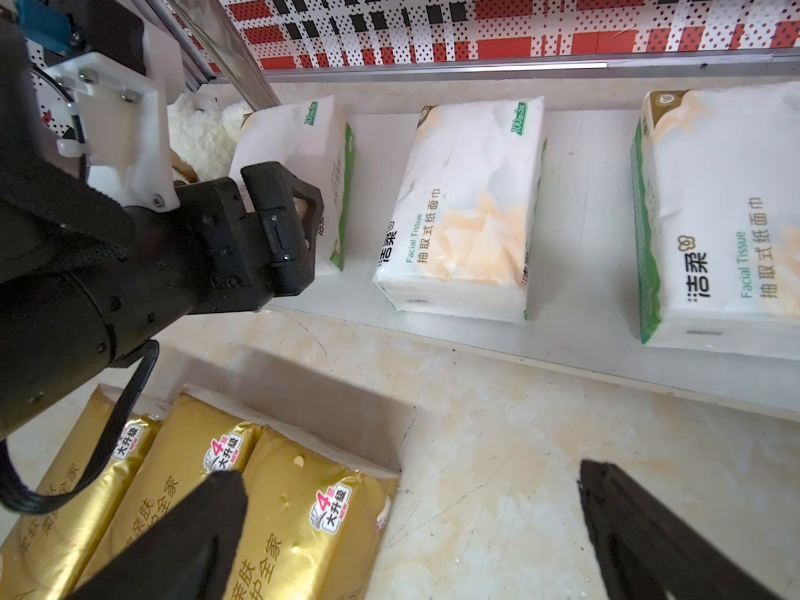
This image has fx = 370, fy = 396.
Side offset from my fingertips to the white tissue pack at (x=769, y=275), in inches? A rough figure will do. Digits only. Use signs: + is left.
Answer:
-6
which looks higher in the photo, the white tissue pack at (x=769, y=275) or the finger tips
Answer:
the white tissue pack at (x=769, y=275)
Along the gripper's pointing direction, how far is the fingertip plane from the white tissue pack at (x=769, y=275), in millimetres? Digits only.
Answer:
87
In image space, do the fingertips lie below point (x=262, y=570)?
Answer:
no
